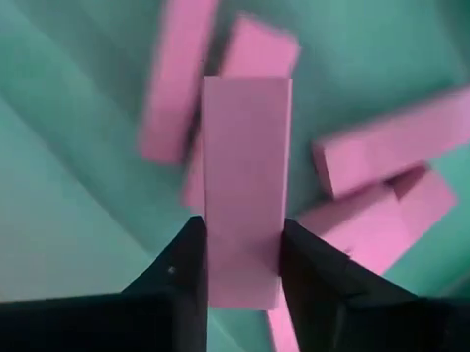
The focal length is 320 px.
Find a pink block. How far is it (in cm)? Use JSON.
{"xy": [243, 178], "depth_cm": 9.1}
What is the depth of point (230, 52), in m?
0.123
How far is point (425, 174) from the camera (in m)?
0.152
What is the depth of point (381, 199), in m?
0.146
